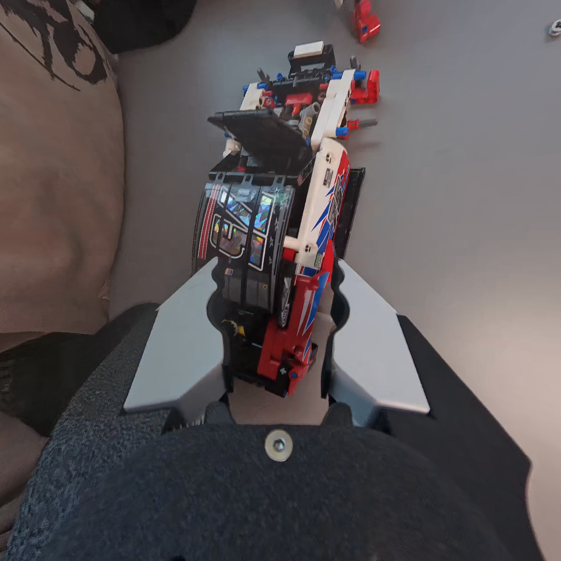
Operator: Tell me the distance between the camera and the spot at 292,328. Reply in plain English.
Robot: Roughly 164 mm from the viewpoint.
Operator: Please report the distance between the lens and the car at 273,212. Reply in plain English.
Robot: The camera is 148 mm from the car at 273,212.
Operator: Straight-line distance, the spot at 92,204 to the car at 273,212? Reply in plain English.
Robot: roughly 266 mm
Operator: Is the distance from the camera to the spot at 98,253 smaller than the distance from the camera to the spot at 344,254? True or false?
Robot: false
